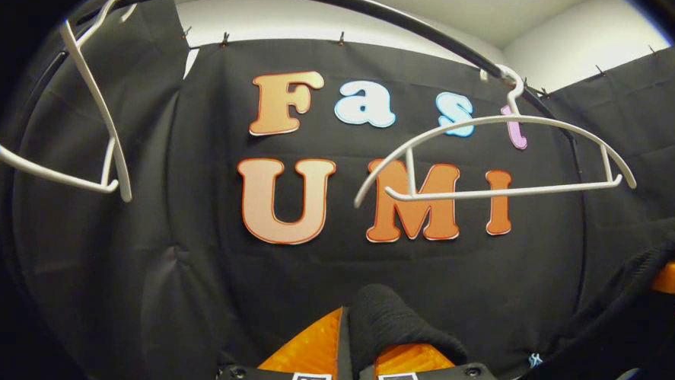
[request] distance from point <375, 247> to point <308, 295> (centimeters)? Tell me briefly.
[reply] Roughly 29.8 cm in a straight line.
[request] Find the distance between point <240, 258> and point <505, 155>. I need it in centimeters. Tell me briefly.
[reply] Close to 114.6 cm.
[request] What depth does the camera see point <308, 295> at (centimeters)? Answer in a sentence.
[reply] Its depth is about 75.5 cm.
